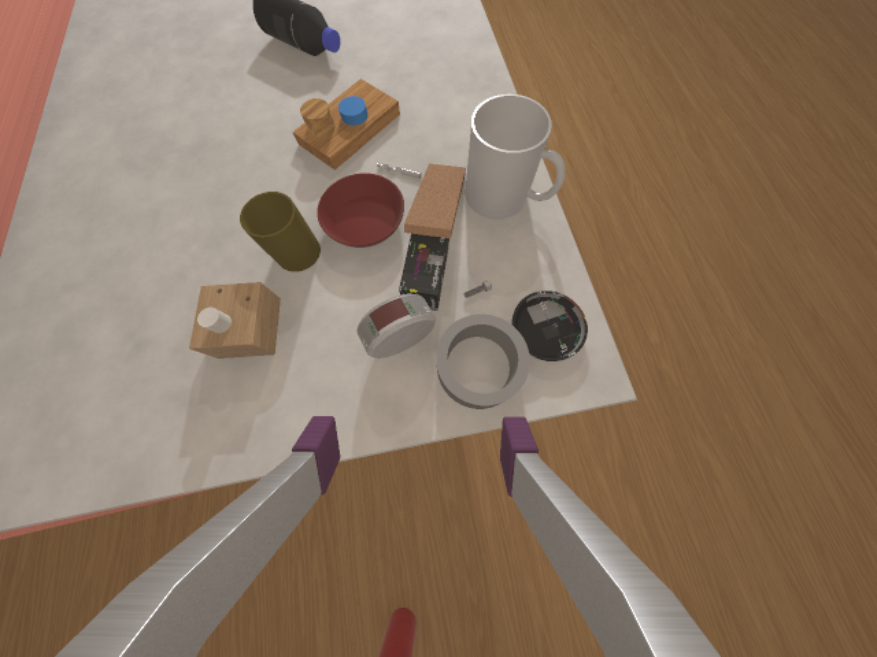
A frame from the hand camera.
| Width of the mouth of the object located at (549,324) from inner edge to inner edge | 8.3 cm |
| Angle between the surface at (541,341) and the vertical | 90 deg |
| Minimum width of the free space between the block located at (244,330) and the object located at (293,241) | 4.0 cm |
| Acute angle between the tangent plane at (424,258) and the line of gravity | 90 deg |
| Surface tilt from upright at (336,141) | 88 deg |
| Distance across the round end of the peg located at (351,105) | 4.2 cm |
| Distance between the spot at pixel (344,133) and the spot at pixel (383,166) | 7.7 cm |
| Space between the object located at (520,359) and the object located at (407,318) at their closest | 1.6 cm |
